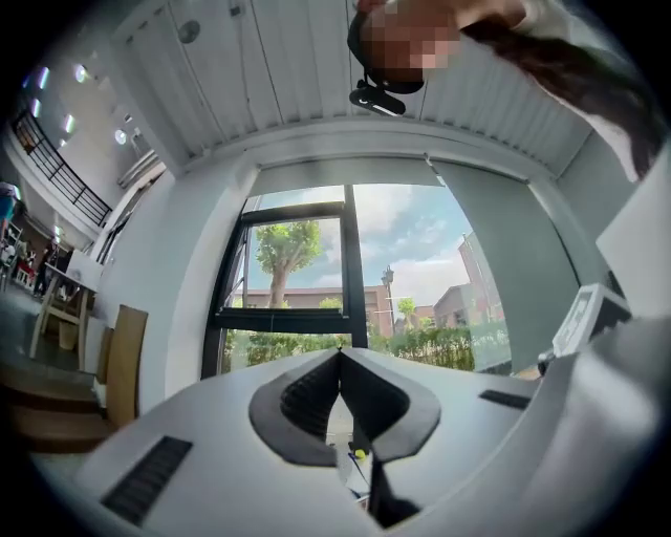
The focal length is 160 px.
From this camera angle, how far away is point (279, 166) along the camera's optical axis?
139.3 centimetres

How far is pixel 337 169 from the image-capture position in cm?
126.0

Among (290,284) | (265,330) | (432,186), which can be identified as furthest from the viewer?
(432,186)

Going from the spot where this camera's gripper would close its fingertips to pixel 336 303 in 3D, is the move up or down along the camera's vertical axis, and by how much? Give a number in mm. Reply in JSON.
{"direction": "down", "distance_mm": 138}

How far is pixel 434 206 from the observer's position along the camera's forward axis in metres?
1.052

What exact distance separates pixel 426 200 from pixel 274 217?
120.1cm

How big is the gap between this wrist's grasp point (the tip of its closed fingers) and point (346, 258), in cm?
81.2

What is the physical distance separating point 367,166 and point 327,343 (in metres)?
1.444

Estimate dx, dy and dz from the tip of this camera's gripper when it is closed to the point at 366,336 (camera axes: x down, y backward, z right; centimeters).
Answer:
(26.5, -61.1, 13.9)

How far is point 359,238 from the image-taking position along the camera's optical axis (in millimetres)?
961

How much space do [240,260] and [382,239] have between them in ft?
3.399

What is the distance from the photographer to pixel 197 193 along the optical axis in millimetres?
1017

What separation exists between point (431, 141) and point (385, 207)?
1009mm

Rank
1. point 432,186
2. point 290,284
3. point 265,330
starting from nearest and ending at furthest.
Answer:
point 265,330 → point 290,284 → point 432,186

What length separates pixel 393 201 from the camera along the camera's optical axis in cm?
110.3

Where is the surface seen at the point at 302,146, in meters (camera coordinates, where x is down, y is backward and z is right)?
(-1.198, -1.283, -0.322)

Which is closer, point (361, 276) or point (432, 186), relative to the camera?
point (361, 276)

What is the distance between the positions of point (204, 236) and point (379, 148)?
64.04 inches

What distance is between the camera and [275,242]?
1.120 metres

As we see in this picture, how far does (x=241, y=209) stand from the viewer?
118.7cm

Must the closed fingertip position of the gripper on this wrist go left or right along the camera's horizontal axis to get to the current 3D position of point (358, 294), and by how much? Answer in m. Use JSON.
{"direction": "right", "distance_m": 0.108}

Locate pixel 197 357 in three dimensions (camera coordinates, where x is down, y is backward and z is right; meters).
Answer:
(0.498, -0.663, -0.789)

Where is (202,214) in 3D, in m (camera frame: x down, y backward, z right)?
(-0.382, -0.864, -0.911)

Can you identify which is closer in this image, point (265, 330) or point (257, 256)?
point (265, 330)

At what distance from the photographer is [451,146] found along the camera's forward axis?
1.162 m

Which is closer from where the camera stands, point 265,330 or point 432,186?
point 265,330

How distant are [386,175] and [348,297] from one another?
1065mm
